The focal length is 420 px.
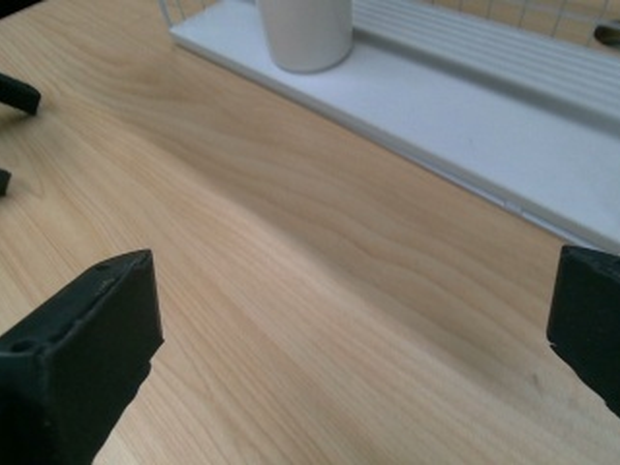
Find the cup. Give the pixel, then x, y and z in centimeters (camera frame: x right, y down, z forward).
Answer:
(305, 33), at (-0.3, -13.4, 28.4)

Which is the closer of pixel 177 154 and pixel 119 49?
pixel 177 154

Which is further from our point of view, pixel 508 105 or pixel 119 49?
pixel 119 49

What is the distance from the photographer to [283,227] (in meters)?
0.235

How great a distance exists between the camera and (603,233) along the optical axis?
0.668ft

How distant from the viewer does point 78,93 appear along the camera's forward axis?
1.134 feet

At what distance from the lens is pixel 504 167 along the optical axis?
234 mm

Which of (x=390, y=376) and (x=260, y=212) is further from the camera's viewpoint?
(x=260, y=212)

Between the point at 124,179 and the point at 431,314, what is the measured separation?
0.684 ft

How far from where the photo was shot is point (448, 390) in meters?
0.174

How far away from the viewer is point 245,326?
0.659 feet

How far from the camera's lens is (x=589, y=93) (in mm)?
262

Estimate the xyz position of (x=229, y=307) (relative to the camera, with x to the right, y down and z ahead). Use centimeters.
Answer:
(-3.9, 3.7, 20.8)

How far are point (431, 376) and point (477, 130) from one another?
0.153 meters

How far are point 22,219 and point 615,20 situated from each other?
1.482 feet

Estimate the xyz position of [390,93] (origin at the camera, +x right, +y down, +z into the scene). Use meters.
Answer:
(0.055, -0.094, 0.285)

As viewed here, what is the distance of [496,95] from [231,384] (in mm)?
237

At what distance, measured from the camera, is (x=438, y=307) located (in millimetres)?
196
